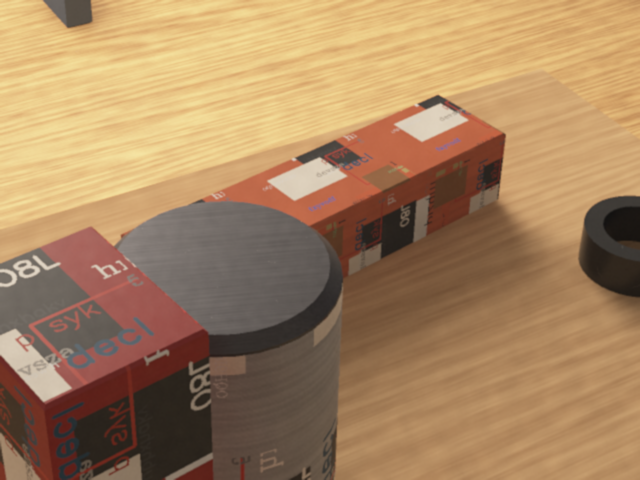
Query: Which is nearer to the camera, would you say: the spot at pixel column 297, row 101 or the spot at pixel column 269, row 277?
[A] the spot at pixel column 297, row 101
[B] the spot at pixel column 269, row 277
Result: [B]
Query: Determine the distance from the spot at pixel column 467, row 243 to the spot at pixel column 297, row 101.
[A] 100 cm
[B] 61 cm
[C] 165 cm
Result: [C]
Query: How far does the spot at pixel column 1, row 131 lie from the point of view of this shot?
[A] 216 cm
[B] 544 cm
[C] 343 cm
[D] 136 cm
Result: [A]
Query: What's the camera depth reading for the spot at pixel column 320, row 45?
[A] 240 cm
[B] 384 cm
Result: [A]
